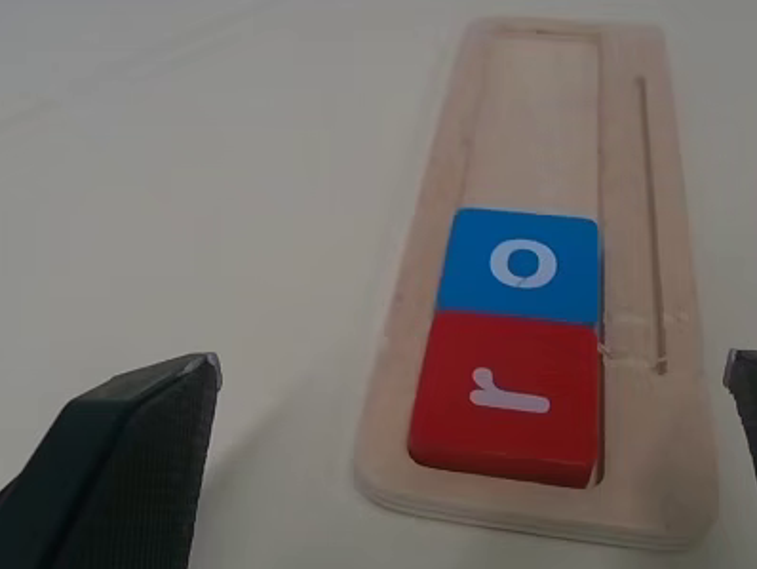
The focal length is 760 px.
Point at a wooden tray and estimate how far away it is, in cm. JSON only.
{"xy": [556, 117], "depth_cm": 20.4}
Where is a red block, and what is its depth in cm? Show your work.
Pixel: (510, 387)
Edge pixels: (419, 386), (599, 409)
Size in the image = sqrt((599 - 419)^2 + (409 - 386)^2) = 181 px
Real size ≈ 3.1 cm
Depth = focal length * real size / size in the image = 760 * 3.1 / 181 = 13.0 cm
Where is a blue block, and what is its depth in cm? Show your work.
Pixel: (514, 263)
Edge pixels: (446, 256), (599, 273)
Size in the image = sqrt((599 - 446)^2 + (273 - 256)^2) = 154 px
Real size ≈ 3.1 cm
Depth = focal length * real size / size in the image = 760 * 3.1 / 154 = 15.3 cm
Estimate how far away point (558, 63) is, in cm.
22.2
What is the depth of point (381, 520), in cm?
12.8
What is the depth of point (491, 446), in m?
0.125
